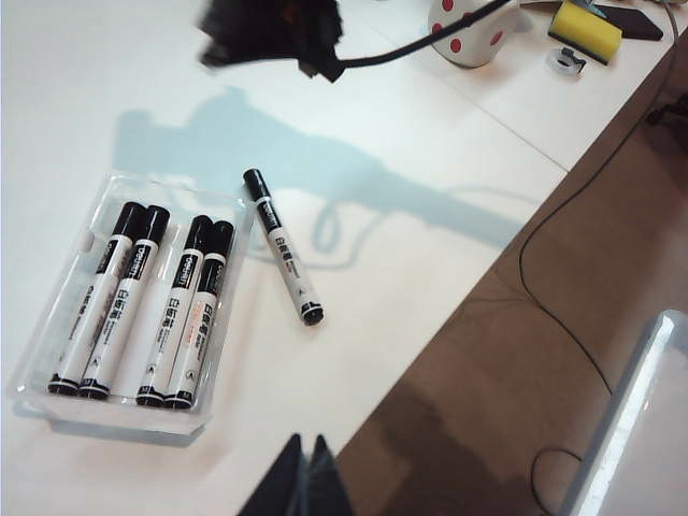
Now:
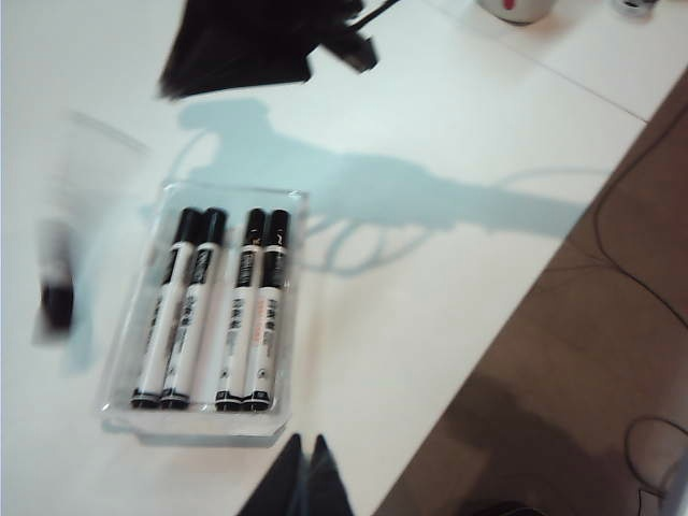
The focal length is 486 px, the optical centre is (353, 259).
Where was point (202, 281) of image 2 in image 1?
[137, 276]
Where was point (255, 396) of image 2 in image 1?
[179, 395]
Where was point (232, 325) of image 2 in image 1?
[165, 323]
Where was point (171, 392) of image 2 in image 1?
[91, 383]
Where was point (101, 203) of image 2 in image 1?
[37, 187]
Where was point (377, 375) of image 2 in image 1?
[302, 381]
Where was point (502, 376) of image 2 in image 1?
[424, 399]
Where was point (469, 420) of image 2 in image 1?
[389, 440]
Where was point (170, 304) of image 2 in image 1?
[101, 294]
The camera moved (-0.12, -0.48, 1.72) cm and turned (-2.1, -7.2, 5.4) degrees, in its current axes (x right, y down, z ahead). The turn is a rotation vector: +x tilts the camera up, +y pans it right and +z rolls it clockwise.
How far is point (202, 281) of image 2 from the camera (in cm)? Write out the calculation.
Match in image 1: (137, 276)
Lens distortion: small
Without the rotation = (137, 276) rotated by (2.1, 7.2, -5.4) degrees = (208, 274)
Disparity in y = 274 − 281 = -7 px, too small to triangulate
Depth ≈ 33.0 cm
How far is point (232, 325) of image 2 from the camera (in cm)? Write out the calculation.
Match in image 1: (165, 323)
Lens distortion: small
Without the rotation = (165, 323) rotated by (2.1, 7.2, -5.4) degrees = (239, 317)
Disparity in y = 317 − 325 = -8 px, too small to triangulate
Depth ≈ 31.5 cm
